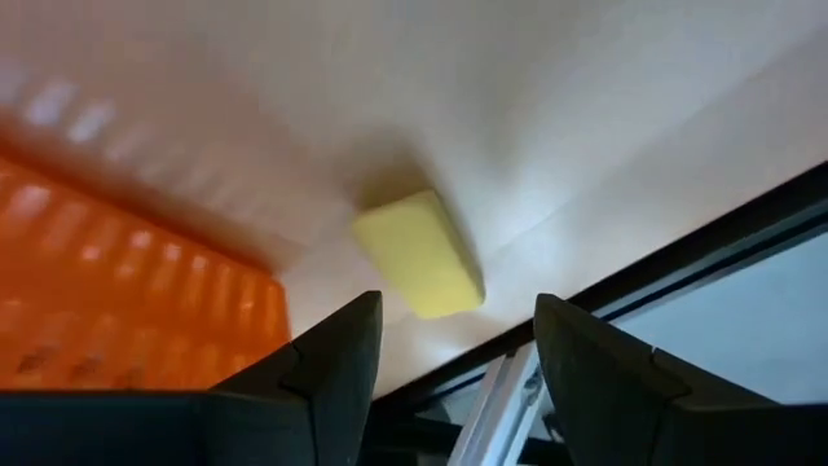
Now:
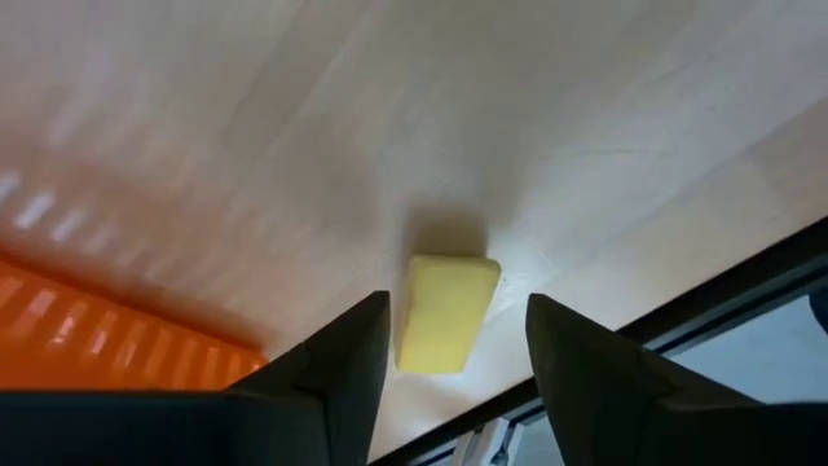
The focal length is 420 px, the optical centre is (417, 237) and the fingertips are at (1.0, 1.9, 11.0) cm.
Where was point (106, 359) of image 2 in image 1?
[112, 276]
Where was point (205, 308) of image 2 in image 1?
[213, 218]
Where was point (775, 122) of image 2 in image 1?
out of view
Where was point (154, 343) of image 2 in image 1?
[160, 260]
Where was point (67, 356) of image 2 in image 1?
[74, 272]
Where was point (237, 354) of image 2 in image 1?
[250, 275]
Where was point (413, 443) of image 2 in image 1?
[439, 369]
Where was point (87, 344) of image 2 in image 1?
[89, 258]
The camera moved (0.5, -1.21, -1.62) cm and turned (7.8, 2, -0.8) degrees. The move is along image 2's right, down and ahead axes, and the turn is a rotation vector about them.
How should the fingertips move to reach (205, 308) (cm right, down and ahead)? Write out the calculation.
Same point in image 1: (213, 218)
Lens distortion: small
With the camera's turn undone = (213, 218) rotated by (-7.8, -2, 0.8) degrees = (194, 272)
Disparity in y = 272 - 308 = -36 px
Pixels from centre = 272 - 237 = 35 px
Depth = (focal length × move down - pixels from centre × move ahead) / disparity = (420 × (-1.21) - 35 × (-1.62)) / (-36) = (-508.2 - (-56.7)) / (-36) = -451.5 / (-36) = 12.5 cm
Right of the camera = (x - centre x) × depth / focal length = (205 - 417) × 12.5 / 420 = -6.3 cm
Down from the camera = (y - centre y) × depth / focal length = (308 - 237) × 12.5 / 420 = 2.1 cm
From the fingertips = (right, down, depth) - fingertips = (-6.3, 2.1, 12.5) - (1.0, 1.9, 11.0) = (-7.3, 0.2, 1.5) cm
Between the fingers? no
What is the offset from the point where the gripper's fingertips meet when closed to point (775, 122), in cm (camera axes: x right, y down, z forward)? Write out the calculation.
Same point in image 1: out of view, so can't triangulate
Estimated depth ≈ 10.0 cm
Right of the camera = (x - centre x) × depth / focal length = (775 - 417) × 10.0 / 420 = 8.5 cm
Down from the camera = (y - centre y) × depth / focal length = (122 - 237) × 10.0 / 420 = -2.7 cm
From the fingertips = (right, down, depth) - fingertips = (8.5, -2.7, 10.0) - (1.0, 1.9, 11.0) = (7.5, -4.6, -1.0) cm
Between the fingers? no
